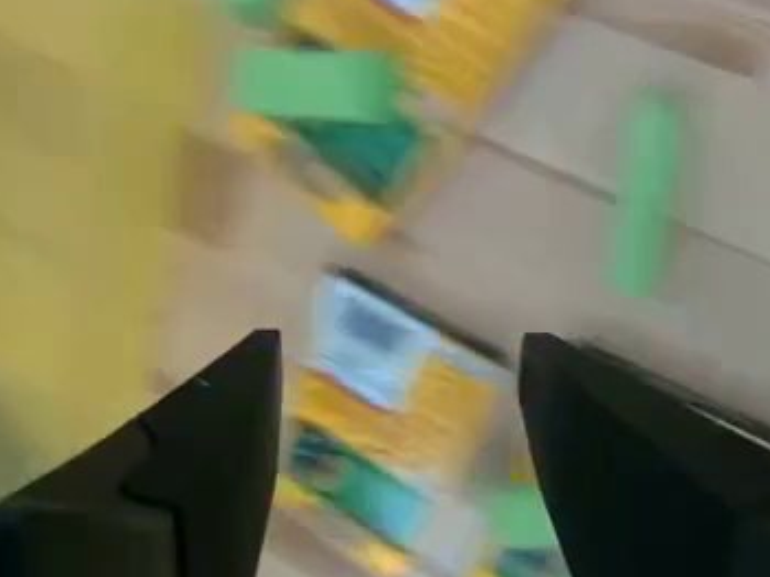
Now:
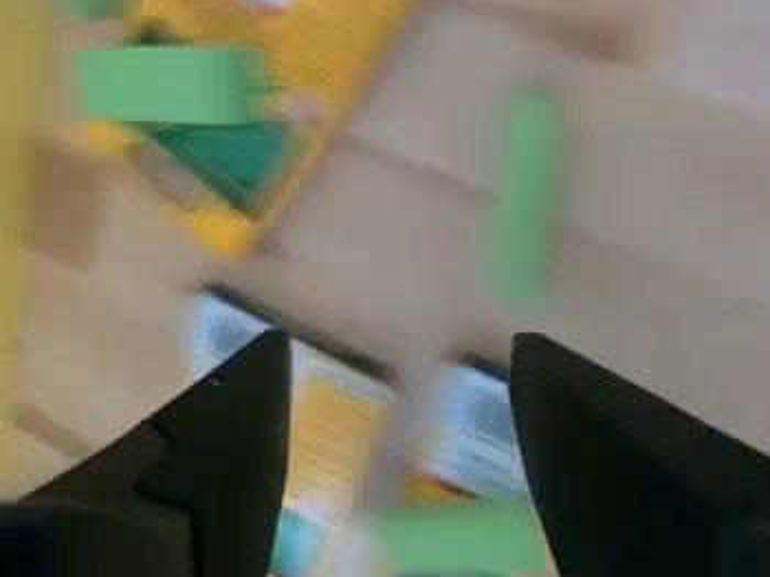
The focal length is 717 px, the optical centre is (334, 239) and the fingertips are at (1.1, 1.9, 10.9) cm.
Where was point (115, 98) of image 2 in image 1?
[266, 97]
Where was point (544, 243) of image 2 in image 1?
[664, 242]
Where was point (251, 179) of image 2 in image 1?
[387, 174]
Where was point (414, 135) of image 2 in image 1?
[541, 138]
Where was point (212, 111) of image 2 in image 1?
[353, 111]
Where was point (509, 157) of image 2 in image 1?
[630, 160]
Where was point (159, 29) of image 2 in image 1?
[309, 37]
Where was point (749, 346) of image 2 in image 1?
out of view
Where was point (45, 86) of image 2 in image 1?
[201, 87]
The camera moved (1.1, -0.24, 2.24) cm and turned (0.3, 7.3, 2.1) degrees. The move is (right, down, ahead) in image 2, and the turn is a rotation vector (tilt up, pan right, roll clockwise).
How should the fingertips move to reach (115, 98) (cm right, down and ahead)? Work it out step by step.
In image 1: (266, 97)
Lens distortion: small
With the camera's turn undone = (266, 97) rotated by (-0.3, -7.3, -2.1) degrees = (167, 102)
Shift in x = 167 − 115 = 52 px
Pixels from centre = 167 − 334 = -167 px
Depth = (focal length × move right − pixels from centre × move ahead) ÷ shift = (717 × 1.1 − (-167) × 2.24) ÷ 52 = (788.7 − (-374.08)) ÷ 52 = 1162.78 ÷ 52 = 22.4 cm
Right of the camera = (x − centre x) × depth ÷ focal length = (115 − 334) × 22.4 ÷ 717 = -6.8 cm
Down from the camera = (y − centre y) × depth ÷ focal length = (98 − 239) × 22.4 ÷ 717 = -4.4 cm
Offset = (right, down, depth) − fingertips = (-6.8, -4.4, 22.4) − (1.1, 1.9, 10.9) = (-7.9, -6.3, 11.5) cm
If I closed now, would that point be between the fingertips? no
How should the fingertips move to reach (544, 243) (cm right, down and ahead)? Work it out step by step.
In image 1: (664, 242)
Lens distortion: small, but the shift is too small to rely on once the turn is undone
Depth ≈ 20.1 cm
Right of the camera = (x − centre x) × depth ÷ focal length = (544 − 334) × 20.1 ÷ 717 = 5.9 cm
Down from the camera = (y − centre y) × depth ÷ focal length = (243 − 239) × 20.1 ÷ 717 = 0.1 cm
Offset = (right, down, depth) − fingertips = (5.9, 0.1, 20.1) − (1.1, 1.9, 10.9) = (4.8, -1.8, 9.2) cm
If I closed now, would that point be between the fingertips? no
